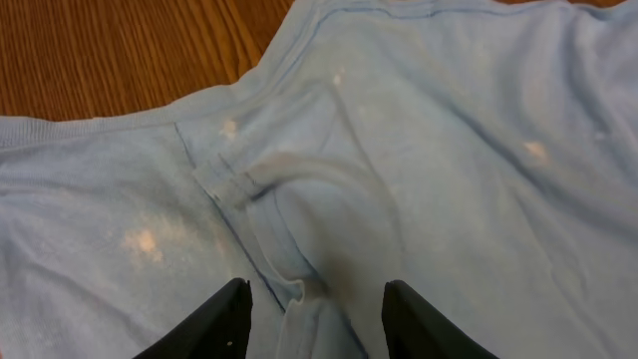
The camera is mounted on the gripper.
Prompt: Required end-effector translation to the cloth at pixel (413, 156)?
Response: It's 5.1 cm to the right, 1.0 cm up and 9.0 cm forward.

